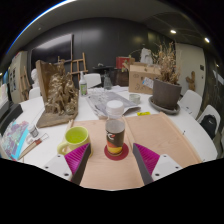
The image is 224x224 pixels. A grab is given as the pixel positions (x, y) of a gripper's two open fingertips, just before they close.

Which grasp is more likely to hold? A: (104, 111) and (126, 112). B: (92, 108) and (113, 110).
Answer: A

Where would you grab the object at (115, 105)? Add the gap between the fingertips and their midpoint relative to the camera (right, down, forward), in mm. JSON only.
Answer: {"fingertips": [[102, 115], [127, 116]], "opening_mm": 63, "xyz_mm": [6, 11, 214]}

